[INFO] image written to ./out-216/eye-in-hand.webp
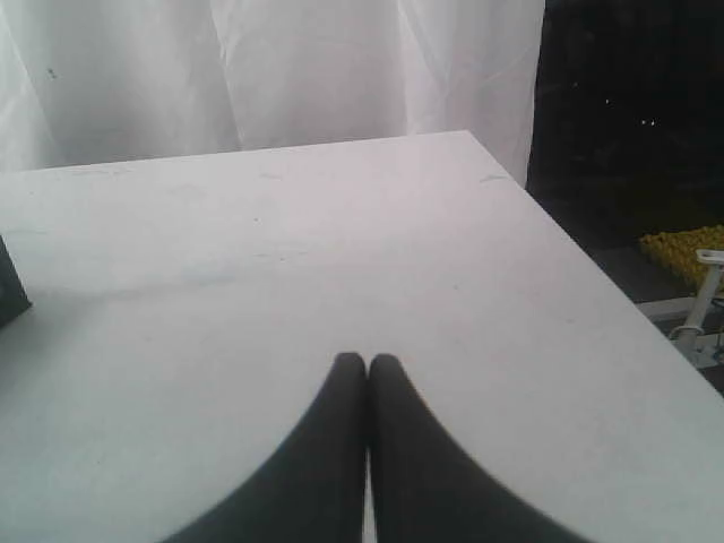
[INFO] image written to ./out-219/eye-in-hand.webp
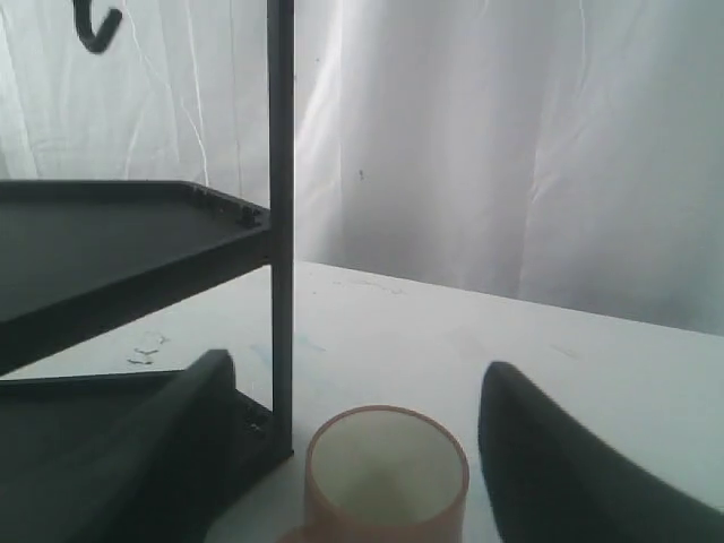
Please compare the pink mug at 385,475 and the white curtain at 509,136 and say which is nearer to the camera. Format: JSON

{"result": "pink mug"}

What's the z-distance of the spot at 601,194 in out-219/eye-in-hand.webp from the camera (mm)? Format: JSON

{"result_mm": 634}

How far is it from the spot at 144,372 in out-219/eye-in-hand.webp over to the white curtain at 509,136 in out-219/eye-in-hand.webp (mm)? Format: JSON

{"result_mm": 456}

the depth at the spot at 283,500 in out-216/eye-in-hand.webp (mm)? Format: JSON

{"result_mm": 66}

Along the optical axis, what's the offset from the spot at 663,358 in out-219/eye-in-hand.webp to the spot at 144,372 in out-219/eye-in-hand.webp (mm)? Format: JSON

{"result_mm": -94}

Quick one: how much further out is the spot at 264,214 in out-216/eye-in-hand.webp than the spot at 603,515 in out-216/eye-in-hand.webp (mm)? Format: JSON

{"result_mm": 267}

